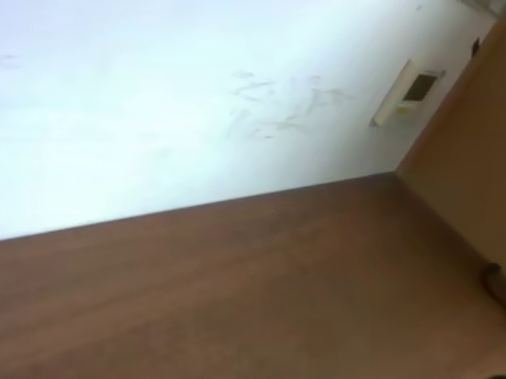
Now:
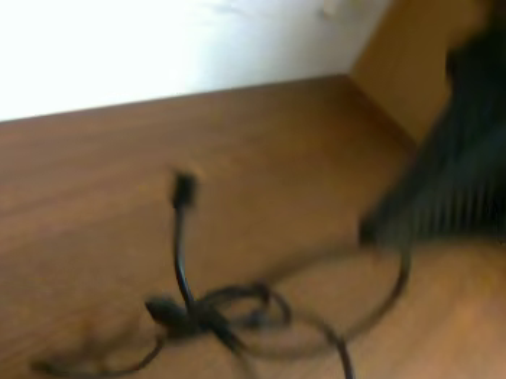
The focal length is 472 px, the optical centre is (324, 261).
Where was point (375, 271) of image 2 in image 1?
[420, 370]
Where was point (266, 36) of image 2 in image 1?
[321, 145]
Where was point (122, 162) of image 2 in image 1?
[187, 261]
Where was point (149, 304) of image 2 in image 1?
out of view
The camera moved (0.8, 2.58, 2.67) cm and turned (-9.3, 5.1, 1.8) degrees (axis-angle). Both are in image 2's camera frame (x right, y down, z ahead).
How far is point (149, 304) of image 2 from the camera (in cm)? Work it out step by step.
Same point in image 1: out of view, so can't triangulate
Depth by eye: about 44.0 cm
